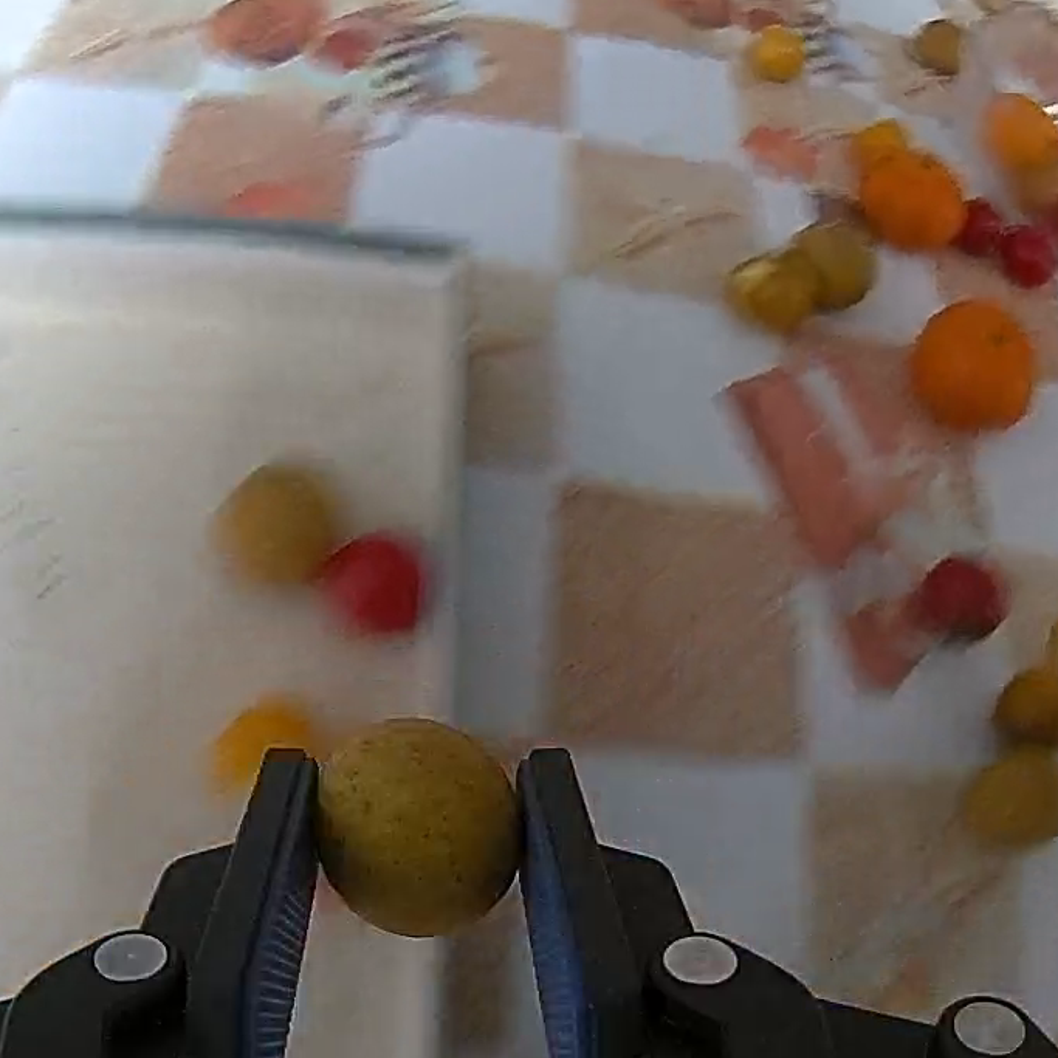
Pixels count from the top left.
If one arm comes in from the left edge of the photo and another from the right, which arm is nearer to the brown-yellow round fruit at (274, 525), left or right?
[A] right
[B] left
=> [B] left
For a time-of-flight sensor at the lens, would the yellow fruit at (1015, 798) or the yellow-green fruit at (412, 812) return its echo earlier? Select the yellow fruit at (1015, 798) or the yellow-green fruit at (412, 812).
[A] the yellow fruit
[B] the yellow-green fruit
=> [B] the yellow-green fruit
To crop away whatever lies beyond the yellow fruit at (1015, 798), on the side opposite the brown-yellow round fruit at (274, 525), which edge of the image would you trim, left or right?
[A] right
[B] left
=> [A] right
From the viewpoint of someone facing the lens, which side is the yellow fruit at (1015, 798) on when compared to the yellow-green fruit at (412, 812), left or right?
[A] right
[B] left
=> [B] left
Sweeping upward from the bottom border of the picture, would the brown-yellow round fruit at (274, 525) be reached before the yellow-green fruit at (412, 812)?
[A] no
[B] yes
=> [A] no
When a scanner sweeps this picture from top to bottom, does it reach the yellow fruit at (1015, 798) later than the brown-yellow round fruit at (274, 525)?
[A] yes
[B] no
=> [A] yes
